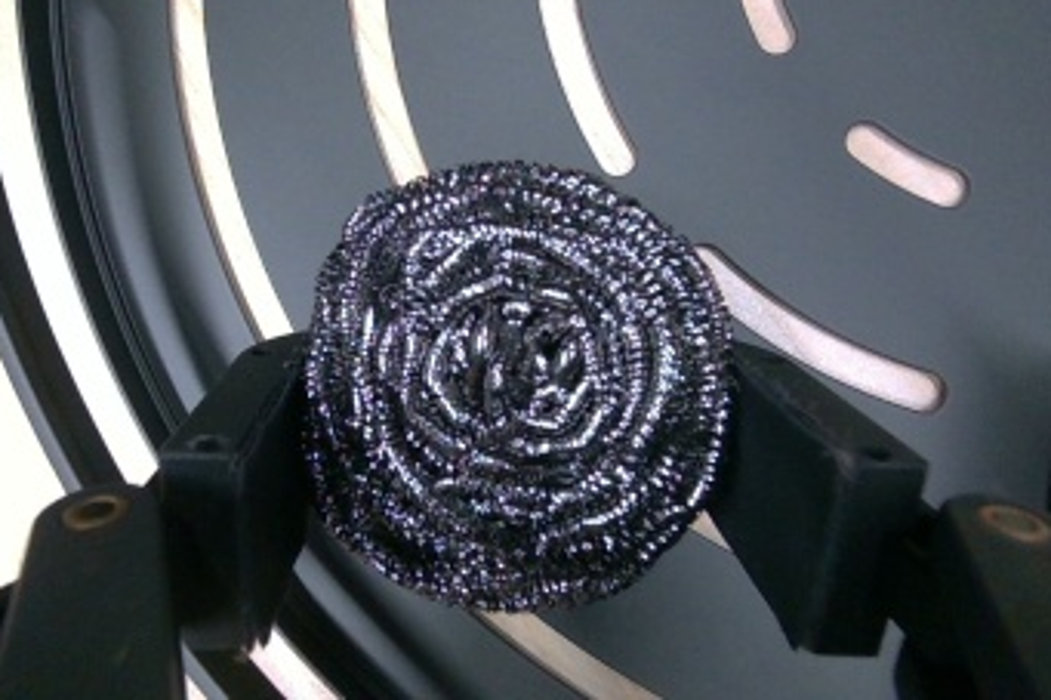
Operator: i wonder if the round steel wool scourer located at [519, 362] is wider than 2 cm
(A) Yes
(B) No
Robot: A
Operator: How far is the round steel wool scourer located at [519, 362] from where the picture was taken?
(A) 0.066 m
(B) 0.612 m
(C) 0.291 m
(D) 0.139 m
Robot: A
